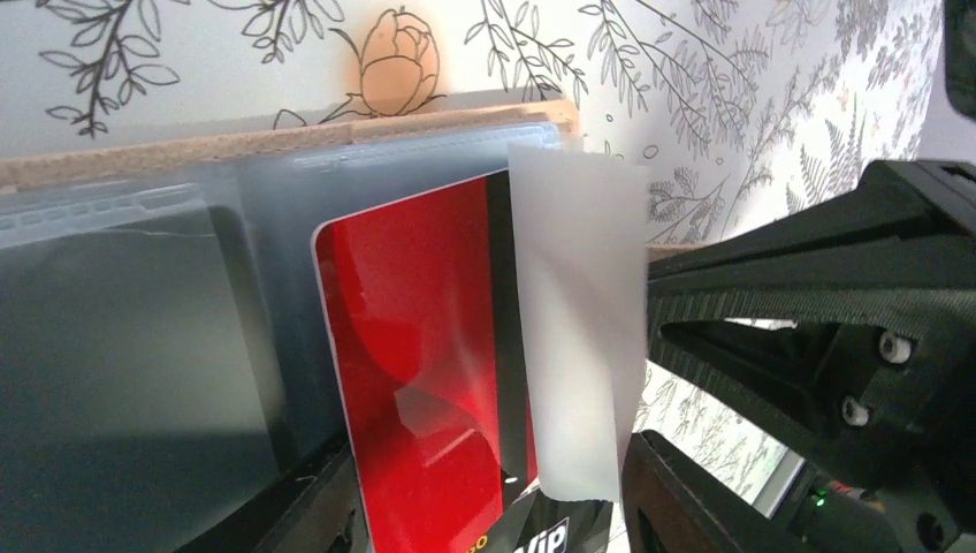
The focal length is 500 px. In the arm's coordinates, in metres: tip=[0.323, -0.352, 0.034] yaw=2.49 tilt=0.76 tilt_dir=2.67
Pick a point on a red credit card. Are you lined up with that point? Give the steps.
Red credit card: pixel (414, 258)
Spot straight below the gripper: (438, 413)
Error right in the picture ≈ -0.004 m
Error up in the picture ≈ 0.036 m
Picture right, in the arm's axes = (cos(yaw), sin(yaw)) = (cos(2.49), sin(2.49)) = (-0.795, 0.606)
Picture up, in the arm's axes = (-sin(yaw), cos(yaw)) = (-0.606, -0.795)
Move = error right · picture right + error up · picture up = -0.004 · (-0.795, 0.606) + 0.036 · (-0.606, -0.795) = (-0.019, -0.031) m
Target = tip + move = (0.323, -0.352) + (-0.019, -0.031) = (0.304, -0.383) m
Distance to move = √((-0.019)² + (-0.031)²) = 0.036 m
Lined up (within 0.02 m)? 0.036 ≥ 0.02, so no
